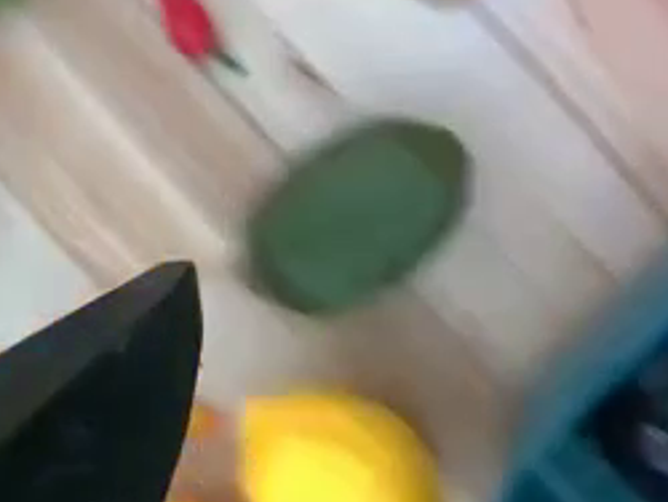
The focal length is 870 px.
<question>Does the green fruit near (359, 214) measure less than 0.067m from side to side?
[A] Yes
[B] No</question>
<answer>A</answer>
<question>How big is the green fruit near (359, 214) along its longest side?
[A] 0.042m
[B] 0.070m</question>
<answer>B</answer>
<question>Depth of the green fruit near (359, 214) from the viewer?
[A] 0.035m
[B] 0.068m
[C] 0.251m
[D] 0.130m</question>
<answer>C</answer>
